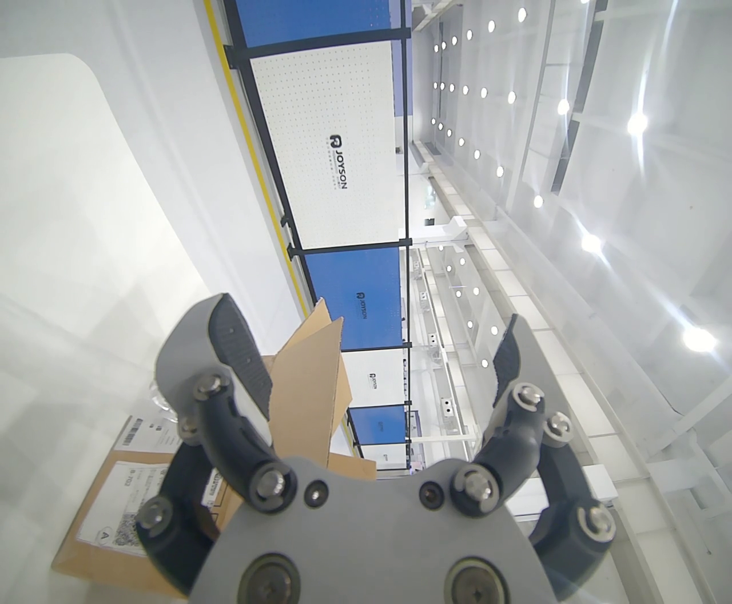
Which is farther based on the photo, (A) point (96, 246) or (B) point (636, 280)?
(B) point (636, 280)

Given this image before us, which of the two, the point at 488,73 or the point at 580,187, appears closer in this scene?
the point at 580,187

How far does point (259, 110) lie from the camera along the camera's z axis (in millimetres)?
1917

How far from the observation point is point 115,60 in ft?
2.962

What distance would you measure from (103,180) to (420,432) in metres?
7.409

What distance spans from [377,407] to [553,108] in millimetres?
7353

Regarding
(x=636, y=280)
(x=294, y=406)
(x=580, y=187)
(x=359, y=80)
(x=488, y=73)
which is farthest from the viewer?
(x=488, y=73)

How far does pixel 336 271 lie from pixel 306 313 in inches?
25.12

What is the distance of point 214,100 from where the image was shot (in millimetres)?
1527

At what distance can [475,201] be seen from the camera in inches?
355.58

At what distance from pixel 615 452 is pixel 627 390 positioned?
1.230m

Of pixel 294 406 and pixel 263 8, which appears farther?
pixel 263 8

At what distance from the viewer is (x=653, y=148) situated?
390.5 centimetres

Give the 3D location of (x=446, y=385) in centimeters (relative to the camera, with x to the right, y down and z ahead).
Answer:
(188.2, 214.6, 703.5)

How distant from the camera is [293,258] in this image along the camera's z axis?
8.965 ft

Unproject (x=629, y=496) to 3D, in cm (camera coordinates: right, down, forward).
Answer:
(465.9, 355.2, 449.1)

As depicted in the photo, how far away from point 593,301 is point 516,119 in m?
5.106

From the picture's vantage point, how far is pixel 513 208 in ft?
25.060

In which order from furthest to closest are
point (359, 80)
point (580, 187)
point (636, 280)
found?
point (580, 187), point (636, 280), point (359, 80)

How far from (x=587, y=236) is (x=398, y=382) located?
491.0 centimetres

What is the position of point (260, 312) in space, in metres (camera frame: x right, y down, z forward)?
(-0.836, 0.073, 2.003)

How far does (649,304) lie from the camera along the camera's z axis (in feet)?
14.410

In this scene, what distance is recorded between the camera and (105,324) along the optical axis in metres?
0.287
